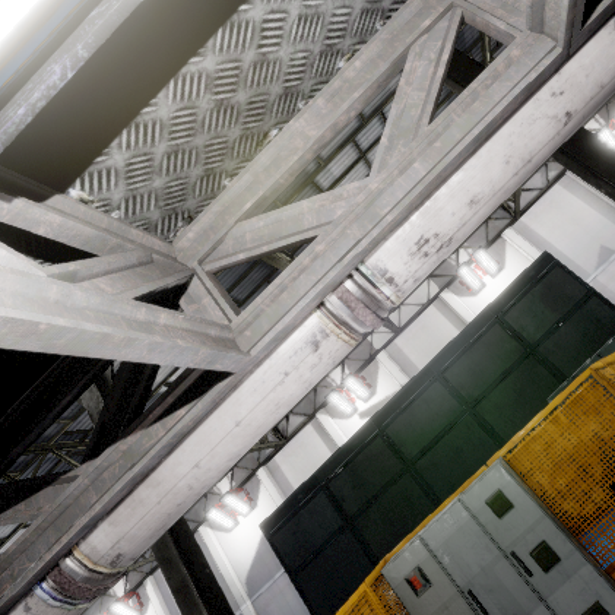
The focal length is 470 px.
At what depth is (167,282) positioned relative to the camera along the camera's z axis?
6.71 feet

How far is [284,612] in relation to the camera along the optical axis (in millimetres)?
22114

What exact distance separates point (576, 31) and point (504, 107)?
0.42 m

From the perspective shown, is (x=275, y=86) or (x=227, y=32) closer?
(x=227, y=32)

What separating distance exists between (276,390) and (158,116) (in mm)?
1357

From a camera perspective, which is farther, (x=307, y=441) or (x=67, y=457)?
(x=307, y=441)

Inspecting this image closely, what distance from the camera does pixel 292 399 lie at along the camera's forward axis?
2.43 meters

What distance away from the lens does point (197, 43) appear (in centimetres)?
173

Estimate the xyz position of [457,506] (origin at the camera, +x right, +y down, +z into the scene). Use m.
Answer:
(1.92, 2.46, 6.14)

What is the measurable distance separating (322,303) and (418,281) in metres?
0.50

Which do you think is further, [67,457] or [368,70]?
[67,457]

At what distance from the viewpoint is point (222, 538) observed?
23912 mm

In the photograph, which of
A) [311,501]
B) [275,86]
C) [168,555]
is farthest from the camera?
[311,501]

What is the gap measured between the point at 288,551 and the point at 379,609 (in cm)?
696

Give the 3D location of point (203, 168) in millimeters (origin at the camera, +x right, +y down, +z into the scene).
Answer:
(-500, -682, 2235)

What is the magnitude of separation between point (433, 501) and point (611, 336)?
18.0 feet

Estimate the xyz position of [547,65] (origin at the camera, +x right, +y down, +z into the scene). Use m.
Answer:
(1.03, -1.04, 1.84)

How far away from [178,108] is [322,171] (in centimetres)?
965

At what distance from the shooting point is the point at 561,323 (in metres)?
10.6

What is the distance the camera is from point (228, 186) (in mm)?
2408

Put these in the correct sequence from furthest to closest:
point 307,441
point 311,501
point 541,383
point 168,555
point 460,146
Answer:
1. point 307,441
2. point 311,501
3. point 541,383
4. point 168,555
5. point 460,146

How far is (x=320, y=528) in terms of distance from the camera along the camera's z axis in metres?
12.2

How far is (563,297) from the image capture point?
10706mm
